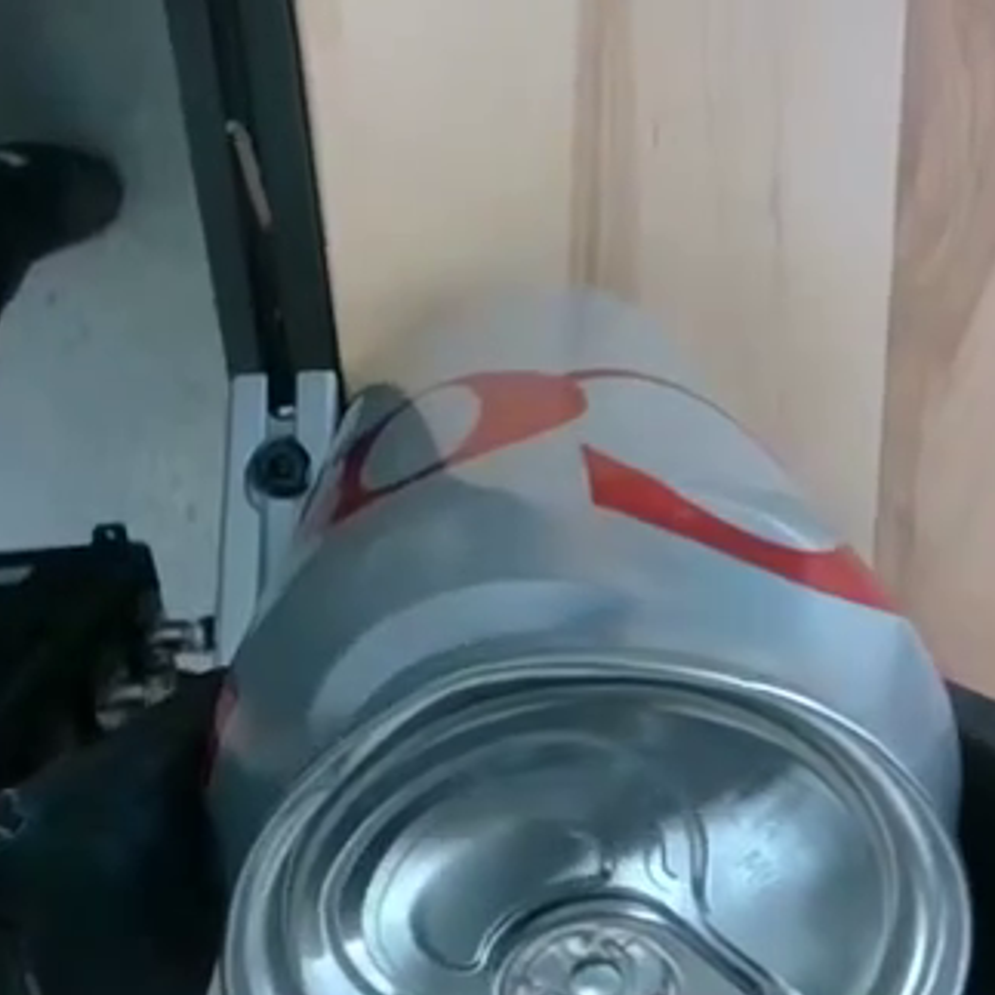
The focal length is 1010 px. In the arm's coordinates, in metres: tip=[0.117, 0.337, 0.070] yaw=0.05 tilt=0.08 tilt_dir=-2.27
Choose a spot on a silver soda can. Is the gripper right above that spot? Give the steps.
Silver soda can: at (583, 830)
Going straight down, the gripper lands at: (585, 723)
Offset right in the picture: about -0.001 m
Offset up in the picture: about 0.013 m (measured in the arm's xy plane; from this camera angle, the point appears below the landing spot)
Picture right, in the arm's axes = (cos(yaw), sin(yaw)) = (cos(0.05), sin(0.05)) = (0.999, 0.050)
Picture up, in the arm's axes = (-sin(yaw), cos(yaw)) = (-0.050, 0.999)
Move = offset right * picture right + offset up * picture up = -0.001 * (0.999, 0.050) + 0.013 * (-0.050, 0.999) = (-0.002, 0.013) m
Target = tip + move = (0.117, 0.337) + (-0.002, 0.013) = (0.115, 0.350) m
Length of the move = sqrt((-0.002)^2 + 0.013^2) = 0.013 m
Lined up (within 0.02 m)? 0.013 < 0.02, so yes
